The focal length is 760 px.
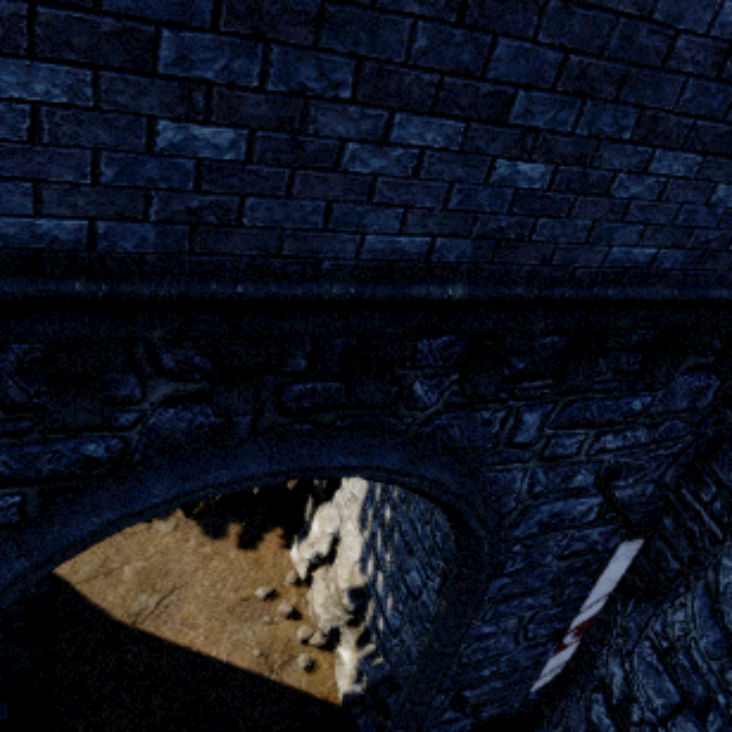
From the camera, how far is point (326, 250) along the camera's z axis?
4.51 metres

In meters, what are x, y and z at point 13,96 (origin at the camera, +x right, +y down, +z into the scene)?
(-1.47, -1.16, 3.51)

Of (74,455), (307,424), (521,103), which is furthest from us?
(307,424)

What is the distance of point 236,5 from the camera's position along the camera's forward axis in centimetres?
350

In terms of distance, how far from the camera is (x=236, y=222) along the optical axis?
4215 millimetres

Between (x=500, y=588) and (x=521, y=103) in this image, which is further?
(x=500, y=588)

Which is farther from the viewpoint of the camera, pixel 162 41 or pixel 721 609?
pixel 721 609

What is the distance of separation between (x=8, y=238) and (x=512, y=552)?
633cm

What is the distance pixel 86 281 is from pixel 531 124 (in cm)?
257

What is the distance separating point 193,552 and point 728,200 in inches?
433

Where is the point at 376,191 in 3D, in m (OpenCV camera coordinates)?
(0.09, -1.00, 4.34)

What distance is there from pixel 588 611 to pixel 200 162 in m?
6.34

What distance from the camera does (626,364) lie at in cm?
697

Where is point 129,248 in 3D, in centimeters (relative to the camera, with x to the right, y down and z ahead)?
(-117, -61, 414)

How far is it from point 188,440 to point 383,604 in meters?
6.16

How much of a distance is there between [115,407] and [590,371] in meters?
3.85

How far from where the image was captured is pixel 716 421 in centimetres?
820

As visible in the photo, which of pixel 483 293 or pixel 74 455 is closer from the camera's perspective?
pixel 483 293

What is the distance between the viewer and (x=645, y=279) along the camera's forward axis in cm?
553

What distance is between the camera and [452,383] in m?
6.36

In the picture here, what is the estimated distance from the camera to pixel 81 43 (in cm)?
345

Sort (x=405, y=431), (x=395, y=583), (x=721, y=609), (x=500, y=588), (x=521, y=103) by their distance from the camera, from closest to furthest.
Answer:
(x=521, y=103) → (x=405, y=431) → (x=721, y=609) → (x=500, y=588) → (x=395, y=583)

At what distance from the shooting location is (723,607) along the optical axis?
7.61 metres
